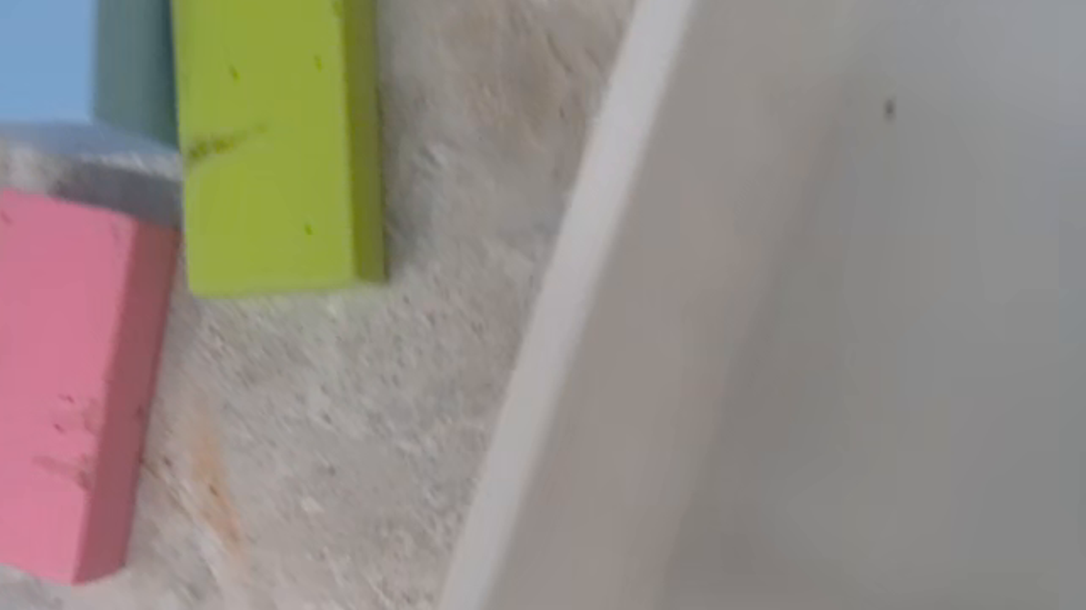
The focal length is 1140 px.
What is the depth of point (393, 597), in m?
0.199
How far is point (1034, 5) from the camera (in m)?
0.158
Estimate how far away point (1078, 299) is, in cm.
16.0
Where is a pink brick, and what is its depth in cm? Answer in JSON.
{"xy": [83, 267], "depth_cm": 19.6}
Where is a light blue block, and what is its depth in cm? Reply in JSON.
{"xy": [61, 76], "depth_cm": 17.8}
